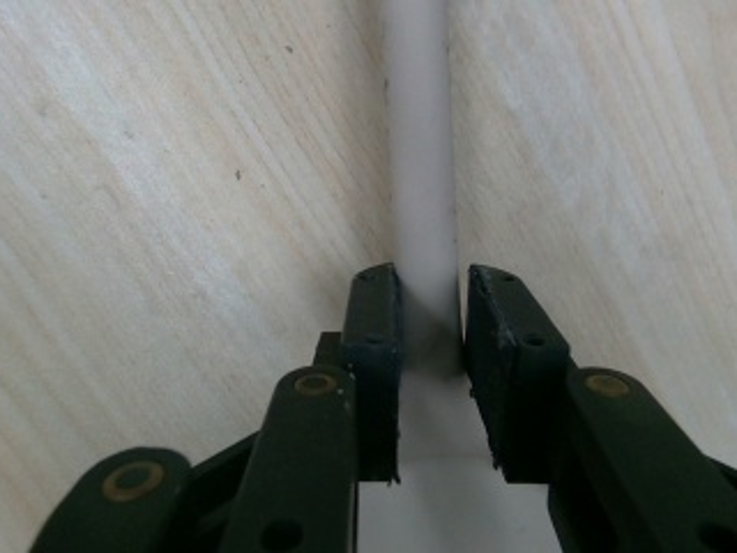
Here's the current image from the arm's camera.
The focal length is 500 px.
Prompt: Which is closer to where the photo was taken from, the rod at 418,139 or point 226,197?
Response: The rod at 418,139

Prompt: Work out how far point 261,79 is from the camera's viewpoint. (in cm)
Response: About 10.9 centimetres

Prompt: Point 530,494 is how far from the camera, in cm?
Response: About 10.8 centimetres

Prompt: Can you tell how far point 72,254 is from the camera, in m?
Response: About 0.113 metres

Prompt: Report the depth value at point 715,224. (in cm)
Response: About 12.1 centimetres

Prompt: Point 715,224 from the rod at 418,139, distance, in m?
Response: About 0.085 metres

